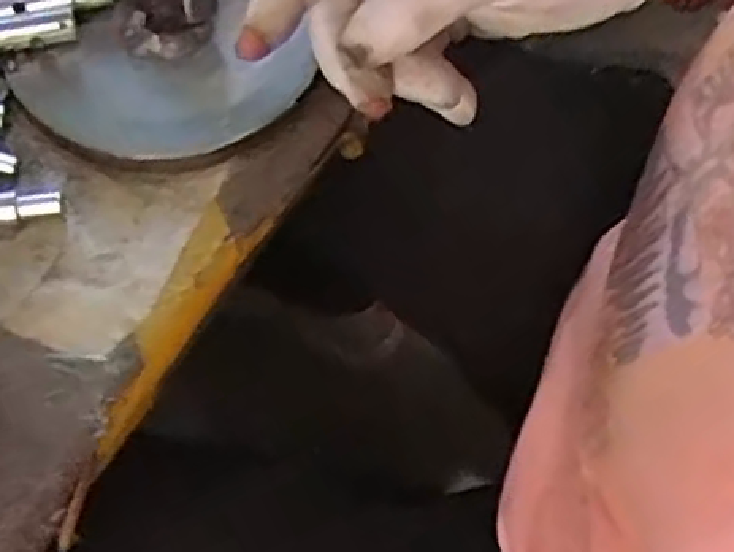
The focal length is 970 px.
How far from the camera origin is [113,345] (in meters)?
0.32

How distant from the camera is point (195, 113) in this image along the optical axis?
0.36 m

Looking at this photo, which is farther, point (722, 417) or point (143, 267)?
point (143, 267)

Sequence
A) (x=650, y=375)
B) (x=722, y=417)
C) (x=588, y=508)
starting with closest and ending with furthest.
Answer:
(x=722, y=417)
(x=650, y=375)
(x=588, y=508)

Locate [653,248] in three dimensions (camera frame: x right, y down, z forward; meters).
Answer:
(0.090, -0.009, 0.312)

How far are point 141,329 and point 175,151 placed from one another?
0.07 meters

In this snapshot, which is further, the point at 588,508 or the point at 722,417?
the point at 588,508

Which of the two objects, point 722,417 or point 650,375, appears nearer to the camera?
point 722,417

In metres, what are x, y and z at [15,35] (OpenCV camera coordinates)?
(-0.137, -0.094, 0.375)

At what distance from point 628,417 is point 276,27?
6.95 inches

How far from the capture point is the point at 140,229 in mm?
346

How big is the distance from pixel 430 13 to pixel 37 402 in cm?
18.7

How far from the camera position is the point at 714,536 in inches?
9.71

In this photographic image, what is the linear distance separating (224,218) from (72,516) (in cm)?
11.6

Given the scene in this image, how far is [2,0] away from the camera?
0.38 metres

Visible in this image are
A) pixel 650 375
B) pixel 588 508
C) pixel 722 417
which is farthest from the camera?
pixel 588 508

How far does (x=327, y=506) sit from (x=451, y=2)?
0.23 meters

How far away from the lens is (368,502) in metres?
0.45

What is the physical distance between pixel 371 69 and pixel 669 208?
11.4cm

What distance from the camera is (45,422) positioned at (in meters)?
0.31

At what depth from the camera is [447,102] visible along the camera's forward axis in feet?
1.19

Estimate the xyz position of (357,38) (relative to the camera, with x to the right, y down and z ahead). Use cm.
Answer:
(-0.4, -8.3, 34.2)

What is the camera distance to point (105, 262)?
339 mm
